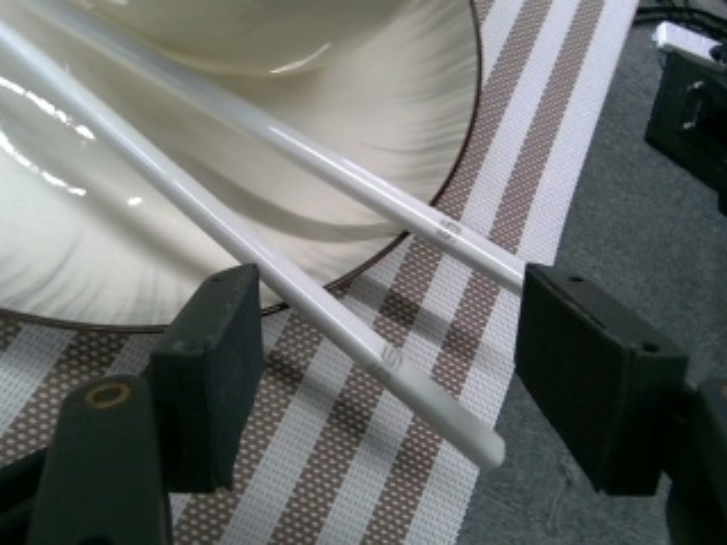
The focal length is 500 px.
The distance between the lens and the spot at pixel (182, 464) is 3 inches.
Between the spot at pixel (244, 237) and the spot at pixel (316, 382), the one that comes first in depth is the spot at pixel (244, 237).
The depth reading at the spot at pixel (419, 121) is 6 inches.
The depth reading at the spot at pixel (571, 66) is 8 inches.
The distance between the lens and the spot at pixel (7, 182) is 5 inches.
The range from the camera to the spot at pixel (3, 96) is 5 inches.
